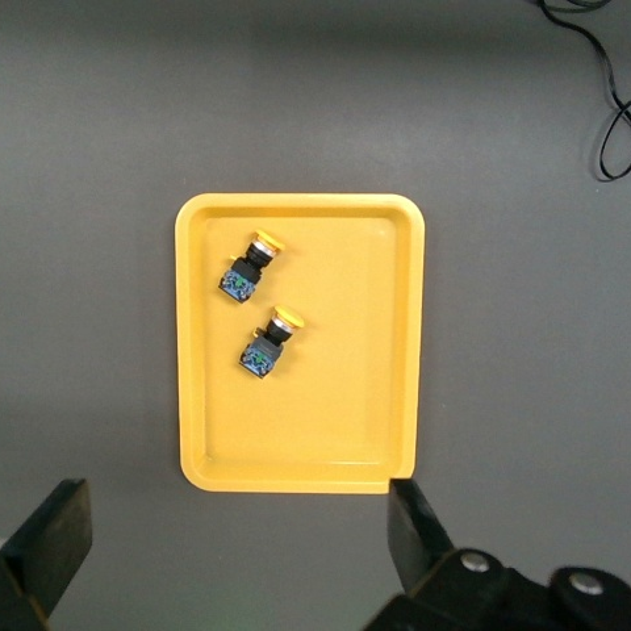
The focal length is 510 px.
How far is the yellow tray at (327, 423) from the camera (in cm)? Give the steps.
Real span ≈ 33.4 cm
Opposite edges: (300, 195), (300, 490)
Apparent span = 490 − 195 = 295 px
Depth = focal length × real span ÷ apparent span = 510 × 33.4 ÷ 295 = 57.7 cm
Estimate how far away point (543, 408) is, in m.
0.587
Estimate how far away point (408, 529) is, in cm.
12.7
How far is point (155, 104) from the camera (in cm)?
56.0
